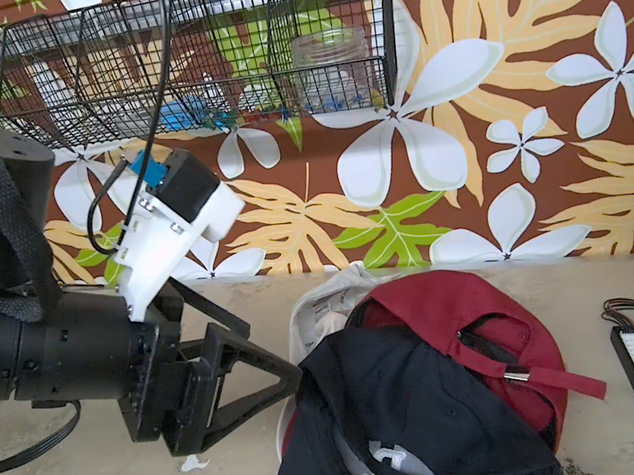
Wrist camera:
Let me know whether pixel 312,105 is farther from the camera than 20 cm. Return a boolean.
True
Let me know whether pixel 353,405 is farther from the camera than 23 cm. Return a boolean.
True
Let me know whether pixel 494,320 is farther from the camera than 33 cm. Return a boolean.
True
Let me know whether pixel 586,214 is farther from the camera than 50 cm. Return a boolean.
True
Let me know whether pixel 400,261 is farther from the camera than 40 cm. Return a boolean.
True
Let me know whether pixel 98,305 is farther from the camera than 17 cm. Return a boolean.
True
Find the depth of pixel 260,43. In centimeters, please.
About 63.0 cm
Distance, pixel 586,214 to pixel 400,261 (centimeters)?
About 27.4 cm
